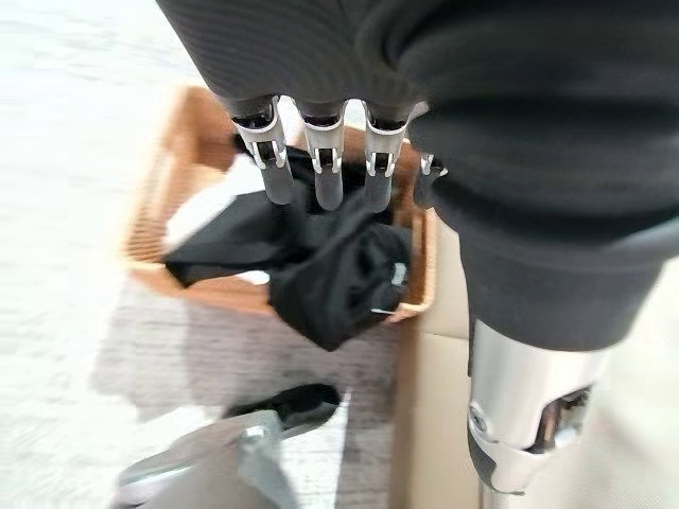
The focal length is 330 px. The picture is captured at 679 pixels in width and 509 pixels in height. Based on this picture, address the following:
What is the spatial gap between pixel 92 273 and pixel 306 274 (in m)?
0.42

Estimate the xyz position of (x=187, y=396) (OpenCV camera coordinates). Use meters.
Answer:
(-0.248, 0.197, 0.526)

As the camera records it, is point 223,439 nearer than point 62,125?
Yes

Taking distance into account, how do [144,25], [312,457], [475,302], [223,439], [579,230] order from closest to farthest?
1. [579,230]
2. [475,302]
3. [223,439]
4. [312,457]
5. [144,25]

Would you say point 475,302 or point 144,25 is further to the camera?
point 144,25

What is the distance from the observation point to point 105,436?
0.49 m

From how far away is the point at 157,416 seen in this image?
0.51m

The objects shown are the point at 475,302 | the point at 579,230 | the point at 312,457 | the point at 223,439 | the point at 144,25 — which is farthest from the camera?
the point at 144,25

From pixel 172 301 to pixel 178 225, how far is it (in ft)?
0.61

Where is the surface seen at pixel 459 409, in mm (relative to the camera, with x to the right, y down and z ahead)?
(135, 160, 383)

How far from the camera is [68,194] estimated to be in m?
0.59

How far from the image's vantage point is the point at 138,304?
1.813ft

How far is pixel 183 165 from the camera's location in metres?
0.46

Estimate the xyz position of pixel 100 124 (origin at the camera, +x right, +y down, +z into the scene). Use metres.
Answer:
(-0.470, -0.286, 0.641)

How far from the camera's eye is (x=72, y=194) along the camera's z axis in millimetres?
589

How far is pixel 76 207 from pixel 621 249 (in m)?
0.75

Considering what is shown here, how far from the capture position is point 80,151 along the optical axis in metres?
0.62

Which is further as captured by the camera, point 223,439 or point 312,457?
point 312,457

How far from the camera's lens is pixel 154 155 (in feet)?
1.38

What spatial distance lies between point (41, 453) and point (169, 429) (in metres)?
0.17

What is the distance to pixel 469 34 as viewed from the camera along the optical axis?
0.148 feet

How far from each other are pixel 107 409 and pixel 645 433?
65.3cm

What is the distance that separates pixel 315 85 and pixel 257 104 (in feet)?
0.13
